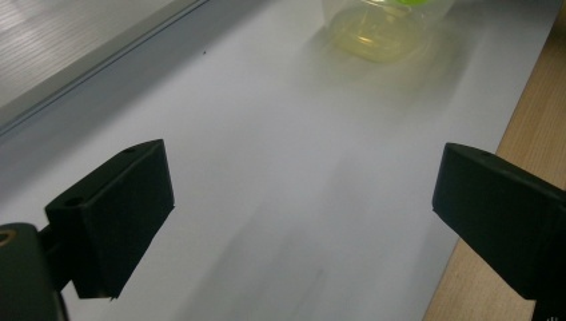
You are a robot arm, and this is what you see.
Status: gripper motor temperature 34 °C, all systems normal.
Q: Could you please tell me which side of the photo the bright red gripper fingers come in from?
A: Both sides, but they're black, not red.
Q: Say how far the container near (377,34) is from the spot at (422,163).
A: 11.6 cm
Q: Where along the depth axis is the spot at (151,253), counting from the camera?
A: Somewhere near 13.5 cm.
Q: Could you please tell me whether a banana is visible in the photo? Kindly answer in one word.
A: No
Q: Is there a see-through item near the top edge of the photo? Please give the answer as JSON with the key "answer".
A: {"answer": "yes"}
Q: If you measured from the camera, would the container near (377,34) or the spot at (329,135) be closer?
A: That's the spot at (329,135).
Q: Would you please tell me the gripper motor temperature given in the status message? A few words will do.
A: It is 34 °C.
